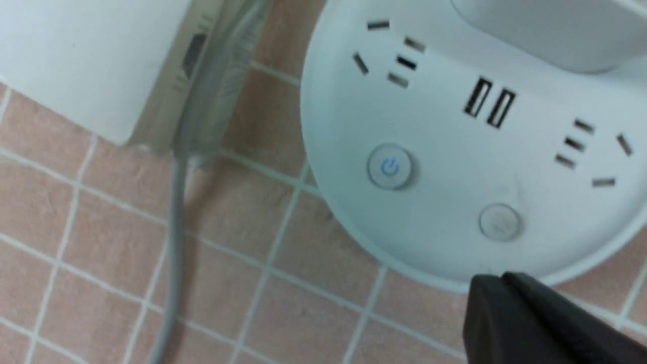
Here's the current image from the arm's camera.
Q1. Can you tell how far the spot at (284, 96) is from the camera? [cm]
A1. 19.5

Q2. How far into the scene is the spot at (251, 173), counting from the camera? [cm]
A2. 20.0

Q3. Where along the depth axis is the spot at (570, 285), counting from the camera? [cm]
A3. 18.9

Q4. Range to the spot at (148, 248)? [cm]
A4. 21.0

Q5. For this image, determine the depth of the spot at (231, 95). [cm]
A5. 19.5

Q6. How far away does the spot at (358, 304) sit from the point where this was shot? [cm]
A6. 20.0

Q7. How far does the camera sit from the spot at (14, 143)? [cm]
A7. 21.3

